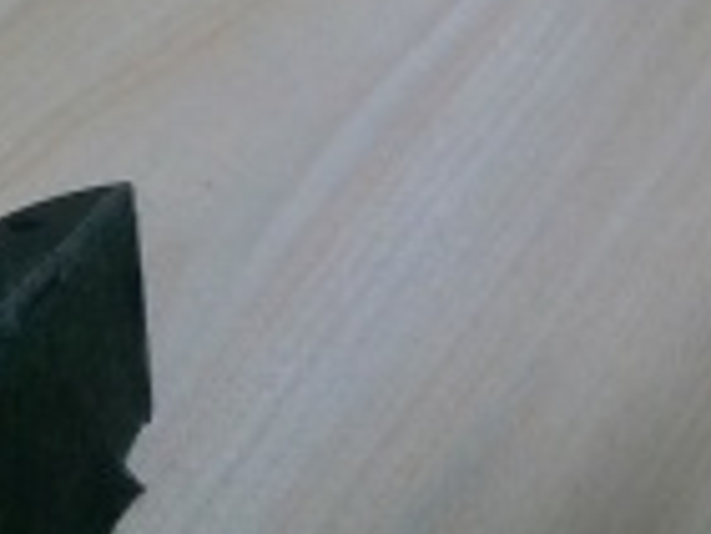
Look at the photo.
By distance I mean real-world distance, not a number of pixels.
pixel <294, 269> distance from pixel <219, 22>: 5.0 cm
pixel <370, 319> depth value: 16.1 cm
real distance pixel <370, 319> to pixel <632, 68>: 6.2 cm
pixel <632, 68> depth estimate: 17.7 cm
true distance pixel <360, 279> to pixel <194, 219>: 2.8 cm
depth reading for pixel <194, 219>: 17.1 cm
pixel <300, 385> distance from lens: 15.7 cm
